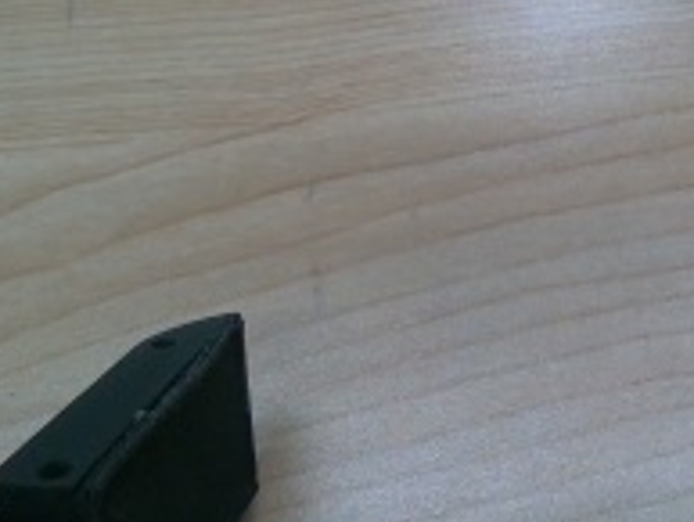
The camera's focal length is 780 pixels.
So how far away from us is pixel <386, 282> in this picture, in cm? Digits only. 11.8
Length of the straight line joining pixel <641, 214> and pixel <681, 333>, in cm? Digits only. 2.1
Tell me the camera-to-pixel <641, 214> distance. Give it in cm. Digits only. 11.7
